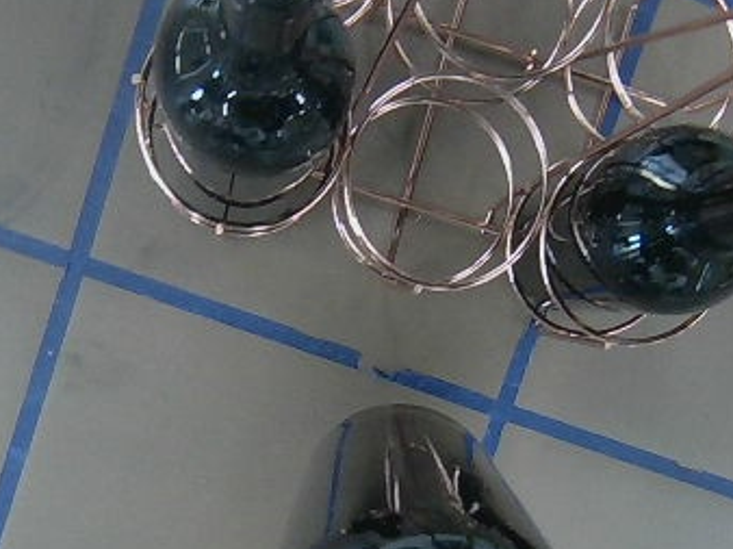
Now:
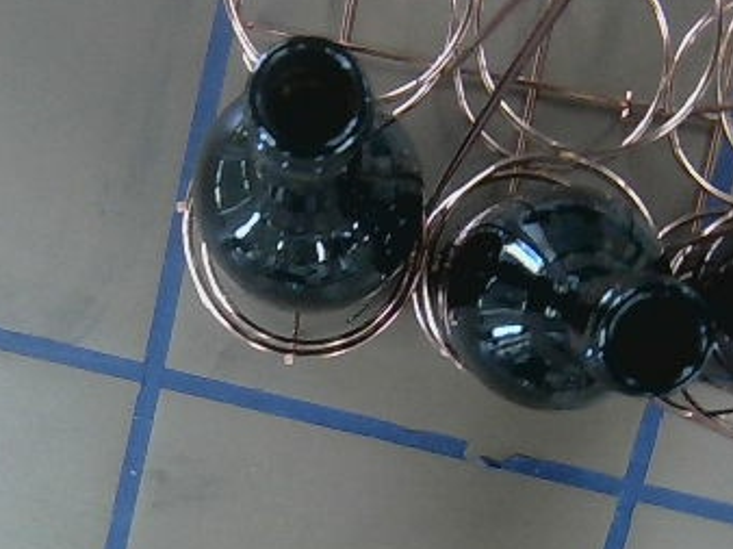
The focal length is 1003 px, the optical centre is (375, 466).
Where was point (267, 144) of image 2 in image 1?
out of view
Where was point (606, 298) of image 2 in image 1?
moved
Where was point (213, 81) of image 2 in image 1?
out of view
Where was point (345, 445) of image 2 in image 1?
[252, 346]
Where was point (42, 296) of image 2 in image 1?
out of view
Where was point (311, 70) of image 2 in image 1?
out of view
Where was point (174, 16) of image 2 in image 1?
out of view
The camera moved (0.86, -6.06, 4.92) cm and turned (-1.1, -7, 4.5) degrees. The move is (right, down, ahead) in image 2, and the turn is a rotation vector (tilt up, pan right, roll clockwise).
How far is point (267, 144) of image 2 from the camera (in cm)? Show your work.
In image 1: out of view, so can't triangulate
Estimated depth ≈ 21.3 cm
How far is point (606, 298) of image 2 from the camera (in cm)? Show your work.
In image 1: it moved, so can't triangulate
Estimated depth ≈ 24.2 cm
